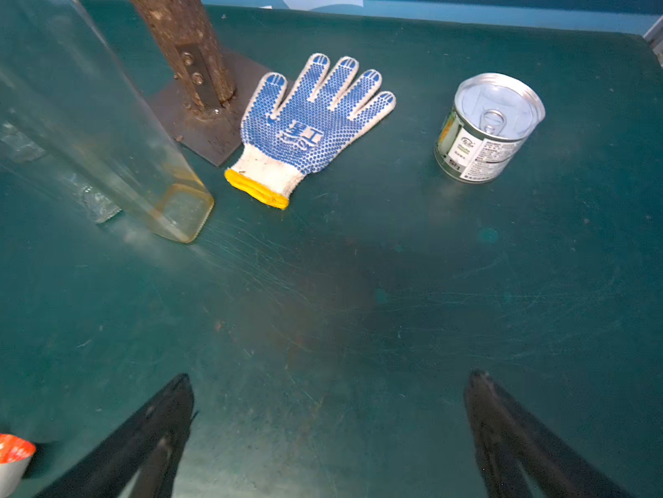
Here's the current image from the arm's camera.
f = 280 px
Going straight from the surface at column 532, row 325 to the surface at column 495, row 353 covers 42 mm.
From where the picture was taken, the surface at column 495, row 353 is about 237 mm away.
distance from the surface at column 349, row 64 to the surface at column 358, row 212 is roughly 200 mm
From the lens, the surface at column 349, row 64 is about 351 mm away.
The direct distance between the surface at column 638, row 369 and the surface at column 201, row 89 works out to 465 mm.
The surface at column 23, row 244 appears at a camera distance of 267 mm.
The depth of the surface at column 638, row 369 is 234 mm.
The camera is separated from the surface at column 358, row 212 by 284 mm.
